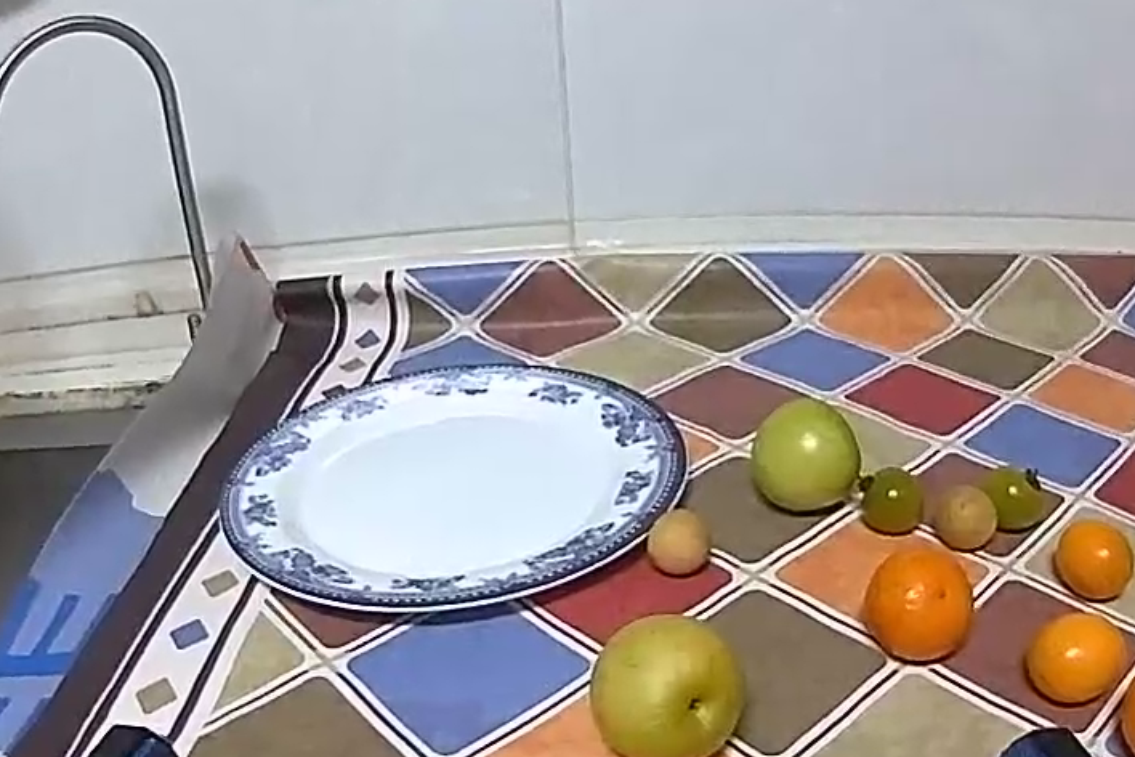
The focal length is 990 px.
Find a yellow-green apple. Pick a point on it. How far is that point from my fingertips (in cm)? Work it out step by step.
Where the fingertips would meet: pixel (586, 710), depth: about 13.1 cm
Yellow-green apple: pixel (669, 693), depth: about 28.8 cm
Forward = object depth - fingertip depth = 28.8 - 13.1 = 15.7 cm
Right of the fingertips: about 2.4 cm
Down from the fingertips: about 3.7 cm
Total distance = sqrt(forward^2 + right^2 + down^2) = sqrt(15.7^2 + 2.4^2 + 3.7^2) = 16.3 cm
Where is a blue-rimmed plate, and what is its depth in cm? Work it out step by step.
Location: (452, 489)
Edges: (221, 524), (682, 451)
Apparent size = sqrt((682 - 221)^2 + (524 - 451)^2) = 467 px
Real size: about 21.5 cm
Distance from the camera = focal length * real size / apparent size = 990 * 21.5 / 467 = 45.6 cm
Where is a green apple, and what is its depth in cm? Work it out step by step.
Location: (805, 453)
Edges: (785, 403), (822, 514)
Apparent size = sqrt((822 - 785)^2 + (514 - 403)^2) = 117 px
Real size: about 5.1 cm
Distance from the camera = focal length * real size / apparent size = 990 * 5.1 / 117 = 43.2 cm
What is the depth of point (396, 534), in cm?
43.2
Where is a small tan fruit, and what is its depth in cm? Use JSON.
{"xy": [677, 541], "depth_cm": 39.0}
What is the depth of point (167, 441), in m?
0.503
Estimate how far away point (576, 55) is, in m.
0.579
